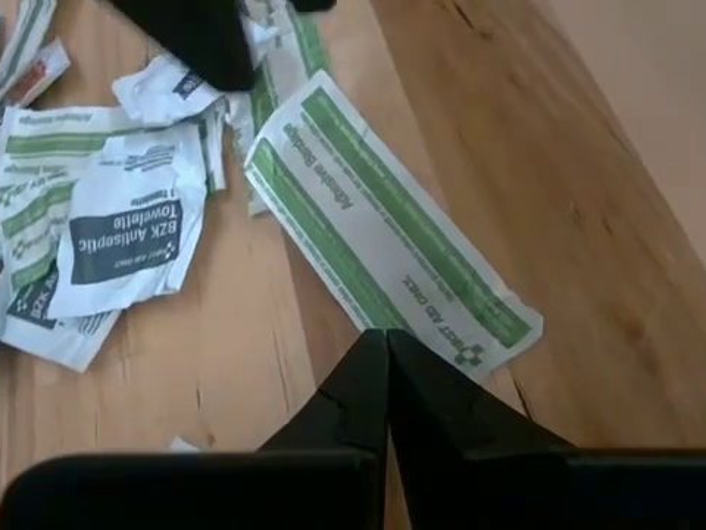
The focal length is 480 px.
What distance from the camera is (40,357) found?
0.14 metres

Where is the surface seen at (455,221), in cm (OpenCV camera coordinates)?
(2.6, -1.1, 12.1)

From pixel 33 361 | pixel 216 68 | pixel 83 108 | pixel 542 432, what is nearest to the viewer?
pixel 542 432

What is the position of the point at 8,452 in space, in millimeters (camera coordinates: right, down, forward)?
(-101, 55, 136)

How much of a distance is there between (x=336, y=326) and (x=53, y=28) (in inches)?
6.92

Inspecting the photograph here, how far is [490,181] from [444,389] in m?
0.07

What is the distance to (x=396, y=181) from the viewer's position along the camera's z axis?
0.412 ft

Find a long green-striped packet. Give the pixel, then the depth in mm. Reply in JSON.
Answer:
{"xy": [380, 221], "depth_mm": 124}

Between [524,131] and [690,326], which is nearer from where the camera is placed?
[690,326]

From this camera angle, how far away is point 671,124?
0.11m

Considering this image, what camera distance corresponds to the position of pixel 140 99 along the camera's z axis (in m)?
0.15

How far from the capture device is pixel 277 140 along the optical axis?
5.30 inches

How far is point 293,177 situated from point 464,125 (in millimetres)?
48

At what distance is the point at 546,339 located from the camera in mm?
107

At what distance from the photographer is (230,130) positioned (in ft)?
0.48

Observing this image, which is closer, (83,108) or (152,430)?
(152,430)

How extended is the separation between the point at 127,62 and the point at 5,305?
0.09 m

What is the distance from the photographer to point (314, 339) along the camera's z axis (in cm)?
12.2
